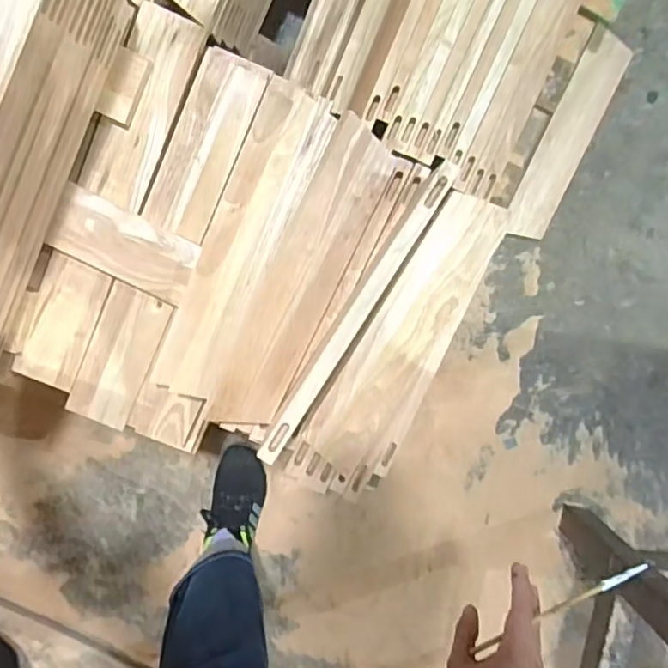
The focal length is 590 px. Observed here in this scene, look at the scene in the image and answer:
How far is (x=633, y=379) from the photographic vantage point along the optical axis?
3.615ft

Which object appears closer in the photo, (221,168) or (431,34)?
(221,168)

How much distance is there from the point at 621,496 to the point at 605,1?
34.28 inches

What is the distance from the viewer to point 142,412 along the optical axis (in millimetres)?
754

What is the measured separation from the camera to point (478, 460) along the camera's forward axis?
110.9 cm

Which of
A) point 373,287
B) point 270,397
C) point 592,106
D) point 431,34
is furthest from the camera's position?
point 592,106

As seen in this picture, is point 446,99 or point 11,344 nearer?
point 11,344

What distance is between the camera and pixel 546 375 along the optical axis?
1094mm

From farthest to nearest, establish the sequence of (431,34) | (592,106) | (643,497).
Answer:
(643,497), (592,106), (431,34)

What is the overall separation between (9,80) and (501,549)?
3.514ft

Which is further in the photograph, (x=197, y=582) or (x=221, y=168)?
(x=197, y=582)

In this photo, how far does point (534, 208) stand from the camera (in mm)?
1042

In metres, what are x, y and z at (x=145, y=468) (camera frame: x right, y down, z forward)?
(-0.345, 0.246, 1.075)

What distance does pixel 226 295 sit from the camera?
677mm

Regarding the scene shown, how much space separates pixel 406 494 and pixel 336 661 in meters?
0.377

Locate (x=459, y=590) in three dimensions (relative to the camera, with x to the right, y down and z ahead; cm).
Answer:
(24.1, 49.1, 112.5)

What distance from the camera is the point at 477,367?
107.7 centimetres

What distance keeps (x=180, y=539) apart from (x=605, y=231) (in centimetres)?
96.7

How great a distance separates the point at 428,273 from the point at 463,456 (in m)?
0.534

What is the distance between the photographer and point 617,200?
1.066m

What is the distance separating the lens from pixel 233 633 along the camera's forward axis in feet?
2.446

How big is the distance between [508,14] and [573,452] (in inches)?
30.18

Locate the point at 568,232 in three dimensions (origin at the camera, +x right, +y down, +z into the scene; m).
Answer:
(0.427, -0.185, 1.068)
